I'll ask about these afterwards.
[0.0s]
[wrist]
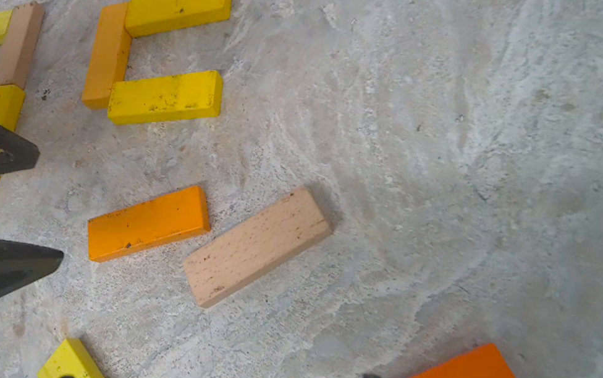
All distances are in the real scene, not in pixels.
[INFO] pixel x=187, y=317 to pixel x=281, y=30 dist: 0.199 metres
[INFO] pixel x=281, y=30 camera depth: 0.307 metres
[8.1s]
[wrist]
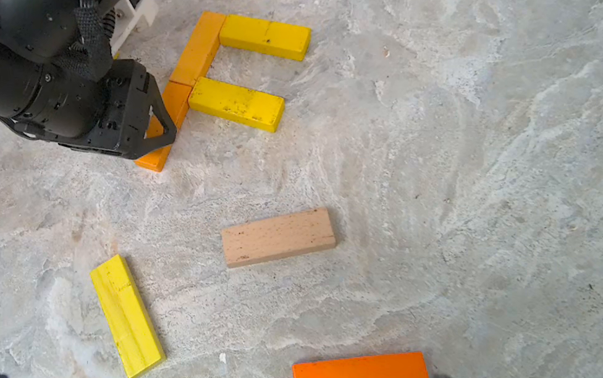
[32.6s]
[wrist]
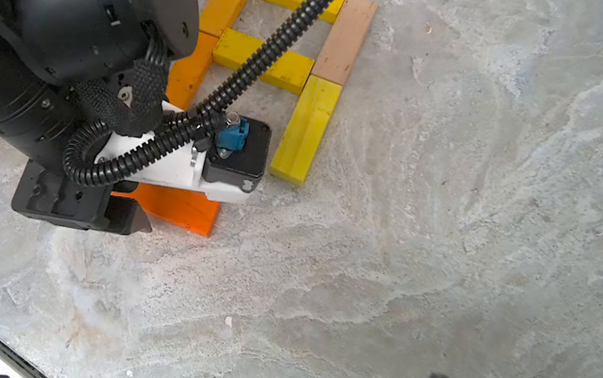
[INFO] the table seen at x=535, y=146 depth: 0.382 metres
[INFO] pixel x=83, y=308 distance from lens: 0.308 metres
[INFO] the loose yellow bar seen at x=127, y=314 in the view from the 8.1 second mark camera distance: 0.320 metres
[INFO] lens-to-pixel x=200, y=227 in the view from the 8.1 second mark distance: 0.360 metres
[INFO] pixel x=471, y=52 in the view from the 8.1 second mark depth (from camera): 0.423 metres
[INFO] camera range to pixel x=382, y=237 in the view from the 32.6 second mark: 0.347 metres
